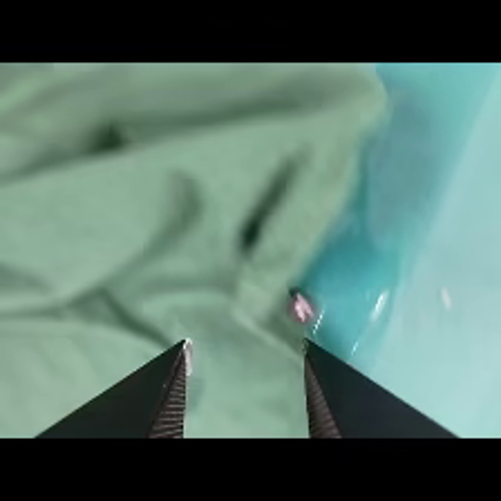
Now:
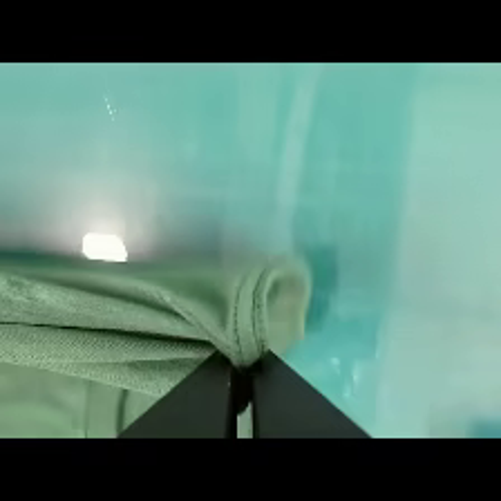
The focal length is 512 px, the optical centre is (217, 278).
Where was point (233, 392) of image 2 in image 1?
on the gripper
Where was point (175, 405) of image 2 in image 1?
on the gripper
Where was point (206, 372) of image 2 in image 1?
on the gripper
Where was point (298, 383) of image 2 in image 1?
on the gripper
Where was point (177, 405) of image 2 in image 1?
on the gripper
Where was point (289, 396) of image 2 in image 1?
on the gripper
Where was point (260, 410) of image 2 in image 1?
on the gripper
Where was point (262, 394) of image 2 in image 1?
on the gripper
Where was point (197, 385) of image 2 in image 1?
on the gripper
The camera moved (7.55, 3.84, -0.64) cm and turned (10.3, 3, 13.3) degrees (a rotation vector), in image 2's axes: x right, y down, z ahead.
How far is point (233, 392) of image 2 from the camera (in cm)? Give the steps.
Match in image 1: it moves with the camera, so can't triangulate
Estimated depth ≈ 13.0 cm
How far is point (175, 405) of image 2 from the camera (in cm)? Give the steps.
Match in image 1: it moves with the camera, so can't triangulate
Estimated depth ≈ 11.8 cm
